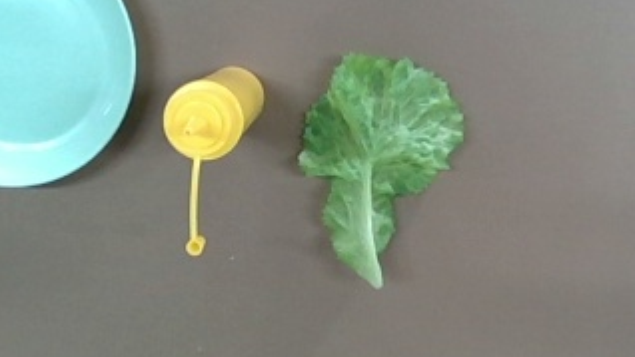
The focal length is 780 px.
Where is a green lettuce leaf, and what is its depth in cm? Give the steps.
Position in the image: (386, 124)
Opposite edges: (327, 228), (418, 69)
Span in pixels = √((418 − 327)² + (228 − 69)²) = 183 px
Actual span ≈ 14.1 cm
Depth = focal length × actual span ÷ span in pixels = 780 × 14.1 ÷ 183 = 60.1 cm
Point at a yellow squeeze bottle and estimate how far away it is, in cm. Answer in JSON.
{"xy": [208, 114], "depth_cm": 45.0}
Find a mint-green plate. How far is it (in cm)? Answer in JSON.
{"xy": [0, 38], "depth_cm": 59.2}
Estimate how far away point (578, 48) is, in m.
0.589
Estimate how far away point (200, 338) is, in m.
0.631
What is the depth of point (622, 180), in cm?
60.4
